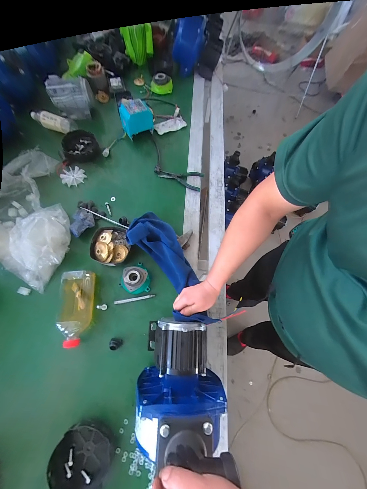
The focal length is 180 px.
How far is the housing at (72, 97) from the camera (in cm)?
83.1
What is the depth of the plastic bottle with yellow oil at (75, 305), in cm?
55.7
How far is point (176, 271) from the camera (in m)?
0.517
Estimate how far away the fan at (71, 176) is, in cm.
76.4
